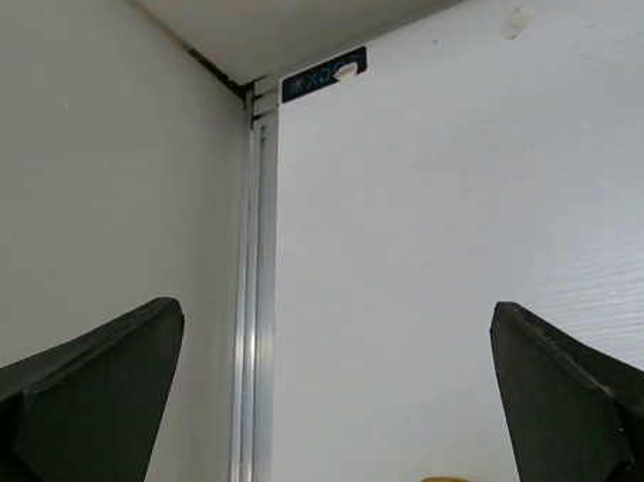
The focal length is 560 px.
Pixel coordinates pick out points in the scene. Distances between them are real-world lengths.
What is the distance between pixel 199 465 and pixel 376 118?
0.38m

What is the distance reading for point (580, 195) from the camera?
42.0 centimetres

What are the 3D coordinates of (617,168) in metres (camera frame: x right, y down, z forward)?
(0.225, -0.055, 0.411)

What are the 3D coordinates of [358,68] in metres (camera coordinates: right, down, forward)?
(0.040, -0.182, 0.592)

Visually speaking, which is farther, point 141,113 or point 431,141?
point 141,113

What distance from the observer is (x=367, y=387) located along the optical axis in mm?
466

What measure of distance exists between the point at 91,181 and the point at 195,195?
13.5cm

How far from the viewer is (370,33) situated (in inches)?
23.79

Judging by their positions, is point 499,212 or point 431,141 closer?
point 499,212

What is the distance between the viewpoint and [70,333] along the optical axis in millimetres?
464

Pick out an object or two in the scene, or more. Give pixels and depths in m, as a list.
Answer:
- metal rail (255,373): 0.560 m

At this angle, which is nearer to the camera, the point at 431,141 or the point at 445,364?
the point at 445,364

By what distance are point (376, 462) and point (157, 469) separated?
20.3 centimetres

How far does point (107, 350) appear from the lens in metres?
0.11

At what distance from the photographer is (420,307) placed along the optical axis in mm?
464

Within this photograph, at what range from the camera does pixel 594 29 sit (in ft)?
1.50

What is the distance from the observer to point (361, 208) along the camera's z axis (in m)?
0.53

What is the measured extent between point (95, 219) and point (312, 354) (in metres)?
0.23
